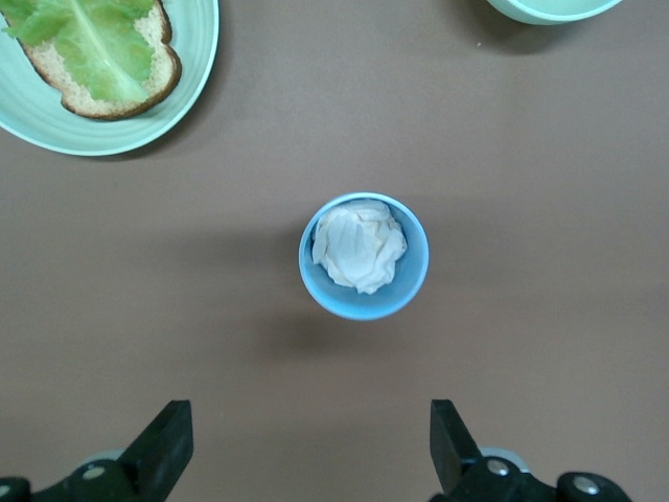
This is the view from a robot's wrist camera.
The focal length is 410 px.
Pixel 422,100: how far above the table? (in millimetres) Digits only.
0
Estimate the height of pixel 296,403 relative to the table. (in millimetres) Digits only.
0
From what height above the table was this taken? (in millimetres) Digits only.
340
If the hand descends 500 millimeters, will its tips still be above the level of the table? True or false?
False
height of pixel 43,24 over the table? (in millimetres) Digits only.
31
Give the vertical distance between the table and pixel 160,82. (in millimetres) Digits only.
19
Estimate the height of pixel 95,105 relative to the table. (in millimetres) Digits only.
19
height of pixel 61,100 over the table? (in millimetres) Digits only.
19
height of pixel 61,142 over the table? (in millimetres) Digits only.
17
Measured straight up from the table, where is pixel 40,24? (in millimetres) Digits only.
31
